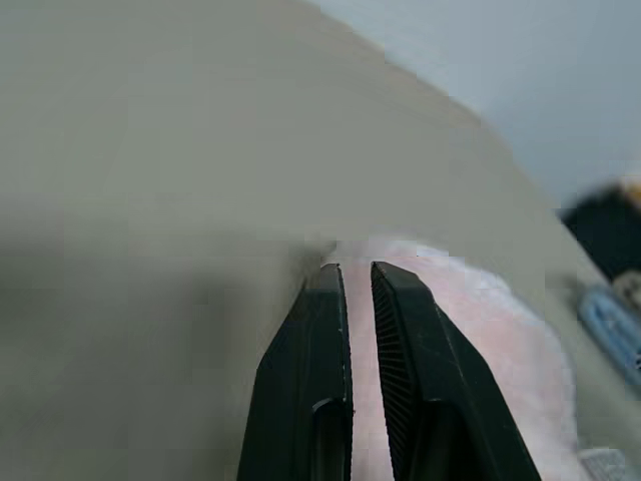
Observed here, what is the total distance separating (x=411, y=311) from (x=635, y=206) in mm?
1090

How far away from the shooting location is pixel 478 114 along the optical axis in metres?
0.870

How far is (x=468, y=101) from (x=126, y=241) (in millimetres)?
849

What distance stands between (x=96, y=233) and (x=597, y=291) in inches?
19.56

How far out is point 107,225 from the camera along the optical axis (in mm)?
154

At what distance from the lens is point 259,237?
0.201m

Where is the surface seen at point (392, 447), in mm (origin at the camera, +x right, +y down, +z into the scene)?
(13, 37, 71)

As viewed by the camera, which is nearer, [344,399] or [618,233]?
[344,399]

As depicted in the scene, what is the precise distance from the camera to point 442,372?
0.063 metres

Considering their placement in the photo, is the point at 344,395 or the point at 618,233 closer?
the point at 344,395

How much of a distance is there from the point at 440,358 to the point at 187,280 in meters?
0.117

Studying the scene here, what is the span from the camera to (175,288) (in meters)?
0.150

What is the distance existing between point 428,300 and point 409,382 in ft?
0.061

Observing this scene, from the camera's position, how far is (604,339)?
41.5 centimetres

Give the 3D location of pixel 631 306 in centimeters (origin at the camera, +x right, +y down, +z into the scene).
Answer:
(34.2, 7.0, 42.9)

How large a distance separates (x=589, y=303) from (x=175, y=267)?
17.67 inches

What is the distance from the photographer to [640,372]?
0.400m

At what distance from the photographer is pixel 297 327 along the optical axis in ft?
0.231

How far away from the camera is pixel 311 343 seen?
0.067 m

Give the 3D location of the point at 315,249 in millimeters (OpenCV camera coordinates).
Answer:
(-3, 4, 223)
